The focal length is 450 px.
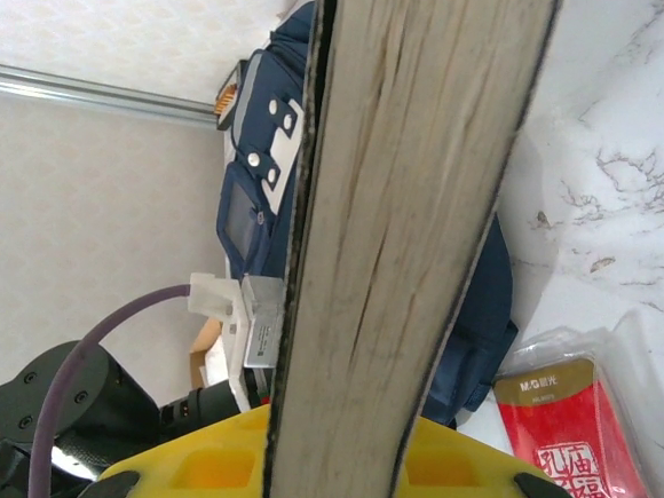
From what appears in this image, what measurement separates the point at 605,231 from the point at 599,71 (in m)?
0.092

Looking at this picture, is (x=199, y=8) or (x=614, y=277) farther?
(x=199, y=8)

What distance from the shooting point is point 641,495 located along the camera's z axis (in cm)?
22.4

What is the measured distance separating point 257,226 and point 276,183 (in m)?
0.082

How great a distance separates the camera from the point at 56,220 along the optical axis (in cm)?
77.2

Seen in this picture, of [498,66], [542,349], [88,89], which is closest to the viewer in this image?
[498,66]

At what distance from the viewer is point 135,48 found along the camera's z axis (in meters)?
0.706

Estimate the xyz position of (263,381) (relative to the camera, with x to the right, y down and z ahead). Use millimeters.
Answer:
(-42, 82, 278)

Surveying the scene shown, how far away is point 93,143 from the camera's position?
82.2 centimetres

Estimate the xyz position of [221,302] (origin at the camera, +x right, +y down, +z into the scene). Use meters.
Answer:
(-0.062, 0.030, 0.253)

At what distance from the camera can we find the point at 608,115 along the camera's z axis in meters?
0.252

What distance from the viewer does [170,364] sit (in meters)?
0.831

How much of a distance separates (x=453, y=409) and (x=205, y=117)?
800 mm

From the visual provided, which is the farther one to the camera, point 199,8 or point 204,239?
point 204,239

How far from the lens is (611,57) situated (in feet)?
0.825

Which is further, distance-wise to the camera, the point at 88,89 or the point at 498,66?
the point at 88,89

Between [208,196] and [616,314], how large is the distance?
0.804 metres

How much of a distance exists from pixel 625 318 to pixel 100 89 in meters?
0.886

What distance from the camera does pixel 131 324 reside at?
807 millimetres

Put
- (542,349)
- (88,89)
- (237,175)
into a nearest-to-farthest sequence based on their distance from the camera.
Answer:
(542,349), (237,175), (88,89)

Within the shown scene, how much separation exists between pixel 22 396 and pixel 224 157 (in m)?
0.685

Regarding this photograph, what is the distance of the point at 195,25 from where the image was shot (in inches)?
25.76

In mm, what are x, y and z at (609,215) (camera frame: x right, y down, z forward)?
(154, -18, 250)
